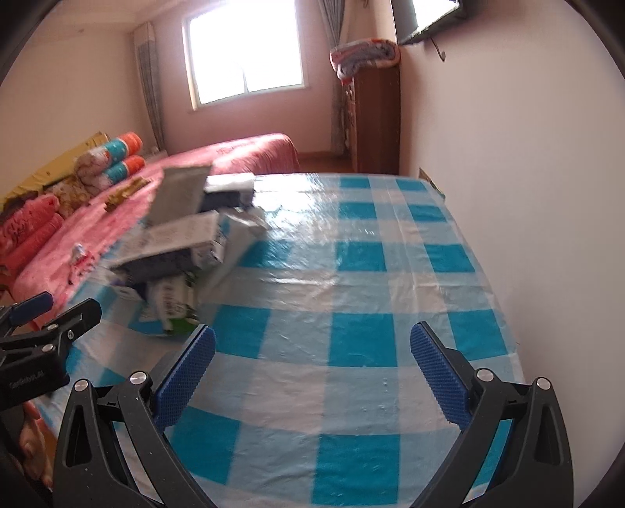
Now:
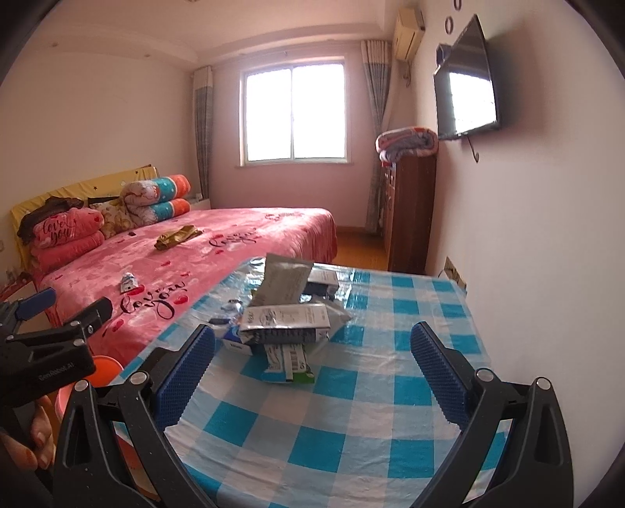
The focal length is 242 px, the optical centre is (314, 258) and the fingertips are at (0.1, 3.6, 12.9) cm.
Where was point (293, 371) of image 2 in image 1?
[170, 316]
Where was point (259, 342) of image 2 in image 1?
[137, 281]
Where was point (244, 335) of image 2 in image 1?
[118, 275]
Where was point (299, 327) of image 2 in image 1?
[169, 250]
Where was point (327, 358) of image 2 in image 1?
[232, 291]
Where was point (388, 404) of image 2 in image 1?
[317, 366]
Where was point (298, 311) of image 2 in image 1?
[177, 228]
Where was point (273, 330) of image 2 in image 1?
[140, 260]
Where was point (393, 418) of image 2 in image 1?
[324, 393]
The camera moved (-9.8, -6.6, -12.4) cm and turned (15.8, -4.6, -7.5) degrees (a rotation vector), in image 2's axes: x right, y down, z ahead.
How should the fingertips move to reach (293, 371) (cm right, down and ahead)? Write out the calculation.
Same point in image 1: (170, 316)
Lens distortion: too large to triangulate
Estimated depth ≈ 30.1 cm
Right of the camera ≈ -2.8 cm
Down from the camera ≈ 15.2 cm
Offset = (right, down, depth) − fingertips = (-2.8, 15.2, 30.1) − (0.1, 3.6, 12.9) = (-2.9, 11.6, 17.2) cm
If I closed now, would that point be between the fingertips? no
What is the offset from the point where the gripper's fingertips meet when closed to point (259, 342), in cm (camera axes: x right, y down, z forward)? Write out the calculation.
Same point in image 1: (137, 281)
Lens distortion: too large to triangulate
Estimated depth ≈ 32.6 cm
Right of the camera ≈ -8.0 cm
Down from the camera ≈ 12.1 cm
Offset = (right, down, depth) − fingertips = (-8.0, 12.1, 32.6) − (0.1, 3.6, 12.9) = (-8.1, 8.5, 19.7) cm
If I closed now, would that point be between the fingertips? no
